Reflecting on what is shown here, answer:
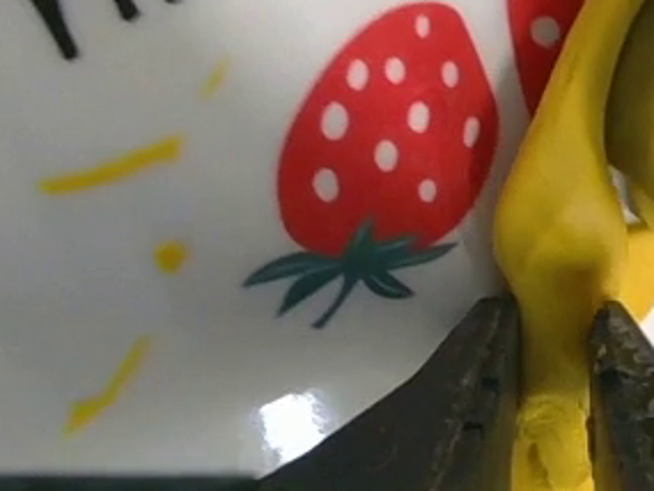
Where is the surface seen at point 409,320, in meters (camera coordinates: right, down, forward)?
(0.012, 0.010, 0.141)

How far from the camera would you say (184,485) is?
39mm

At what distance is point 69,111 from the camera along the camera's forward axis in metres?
0.105

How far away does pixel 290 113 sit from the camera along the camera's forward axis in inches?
4.58

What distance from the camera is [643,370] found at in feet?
0.351

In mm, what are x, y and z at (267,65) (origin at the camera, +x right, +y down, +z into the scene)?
(-6, -20, 112)

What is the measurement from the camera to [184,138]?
112 mm

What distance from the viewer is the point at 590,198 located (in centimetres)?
13.5

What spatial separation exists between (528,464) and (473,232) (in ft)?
0.124

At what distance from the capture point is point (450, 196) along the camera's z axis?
13.4cm

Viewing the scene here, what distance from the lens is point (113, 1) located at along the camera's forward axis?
0.102m

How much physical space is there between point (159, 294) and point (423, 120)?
0.124 feet

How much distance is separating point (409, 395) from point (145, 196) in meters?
0.036

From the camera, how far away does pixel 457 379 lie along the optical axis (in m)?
0.109

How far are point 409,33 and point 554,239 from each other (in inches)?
1.45

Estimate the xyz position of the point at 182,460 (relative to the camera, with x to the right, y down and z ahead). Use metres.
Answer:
(-0.017, 0.027, 0.133)
